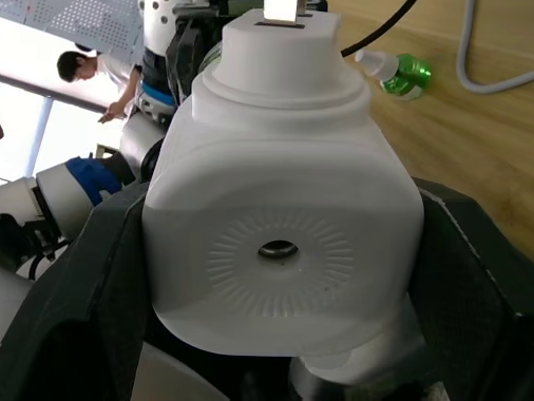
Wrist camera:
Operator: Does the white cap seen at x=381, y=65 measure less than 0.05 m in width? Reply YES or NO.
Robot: YES
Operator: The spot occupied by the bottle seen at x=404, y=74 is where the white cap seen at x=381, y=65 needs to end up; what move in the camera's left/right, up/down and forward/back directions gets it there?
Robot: 0.025 m to the right, then 0.007 m down, then 0.005 m forward
